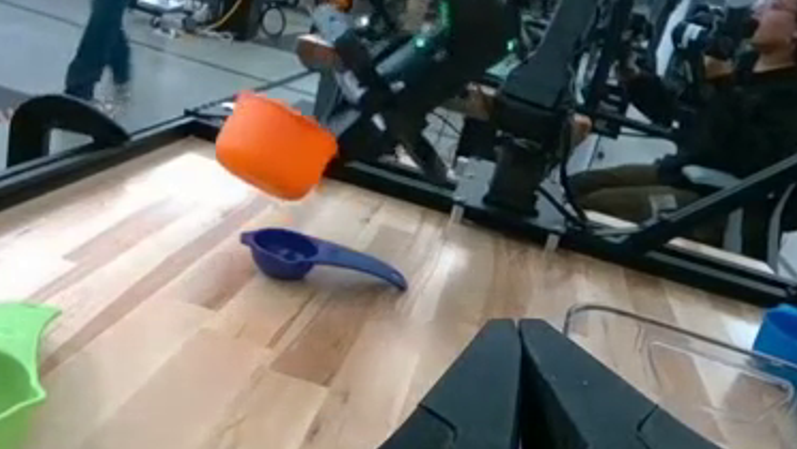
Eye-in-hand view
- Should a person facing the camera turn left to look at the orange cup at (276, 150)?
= no
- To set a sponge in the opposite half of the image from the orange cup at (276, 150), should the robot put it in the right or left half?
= right
